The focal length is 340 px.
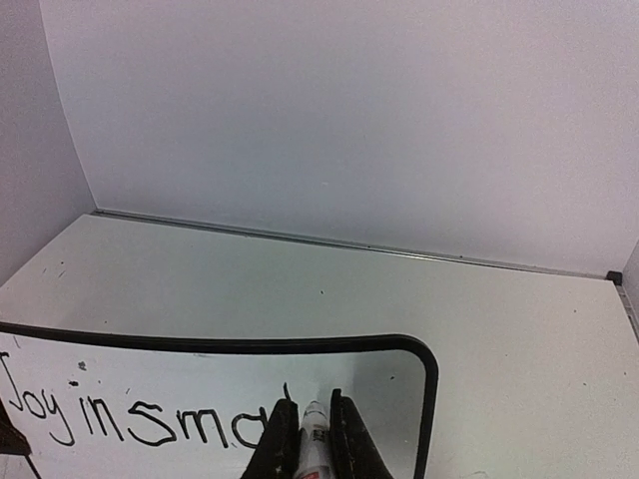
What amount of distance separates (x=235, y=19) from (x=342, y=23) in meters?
0.16

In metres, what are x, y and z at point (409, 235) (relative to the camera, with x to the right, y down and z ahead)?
(0.156, -0.008, 0.532)

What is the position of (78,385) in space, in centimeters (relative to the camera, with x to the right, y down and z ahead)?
(-13.1, 8.2, 15.2)

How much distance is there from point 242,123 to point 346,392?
18.28 inches

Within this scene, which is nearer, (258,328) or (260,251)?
(258,328)

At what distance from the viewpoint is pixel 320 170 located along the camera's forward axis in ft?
1.70

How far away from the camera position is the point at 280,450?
0.07 meters

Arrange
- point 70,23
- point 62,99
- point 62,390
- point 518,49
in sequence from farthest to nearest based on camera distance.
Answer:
1. point 62,99
2. point 70,23
3. point 518,49
4. point 62,390

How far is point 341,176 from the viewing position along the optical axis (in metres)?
0.51

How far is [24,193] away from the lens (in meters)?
0.56

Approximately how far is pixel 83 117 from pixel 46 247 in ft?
0.99

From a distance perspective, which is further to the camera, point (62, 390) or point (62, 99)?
point (62, 99)

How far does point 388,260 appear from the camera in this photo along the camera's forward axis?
19.89 inches

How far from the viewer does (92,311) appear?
45.4cm

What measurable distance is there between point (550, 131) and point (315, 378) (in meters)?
0.44

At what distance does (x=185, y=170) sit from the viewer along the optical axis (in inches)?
23.75

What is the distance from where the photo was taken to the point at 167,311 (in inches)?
17.67

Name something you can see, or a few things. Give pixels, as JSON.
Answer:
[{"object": "marker", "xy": [317, 431]}]
